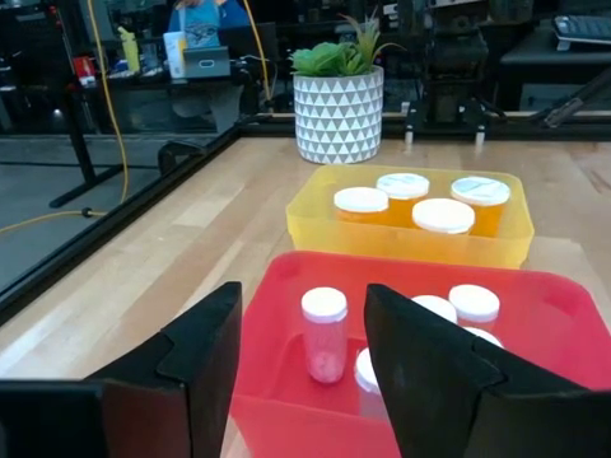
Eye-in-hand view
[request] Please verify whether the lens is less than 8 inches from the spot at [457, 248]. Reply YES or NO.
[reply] NO
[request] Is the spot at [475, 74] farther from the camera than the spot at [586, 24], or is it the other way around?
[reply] The spot at [586, 24]
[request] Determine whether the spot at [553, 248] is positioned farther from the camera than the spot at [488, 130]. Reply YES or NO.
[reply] NO
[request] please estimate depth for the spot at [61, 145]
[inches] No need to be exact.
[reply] 143 inches
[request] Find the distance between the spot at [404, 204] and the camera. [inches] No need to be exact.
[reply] 15 inches
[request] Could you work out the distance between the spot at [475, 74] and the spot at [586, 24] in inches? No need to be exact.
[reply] 22 inches
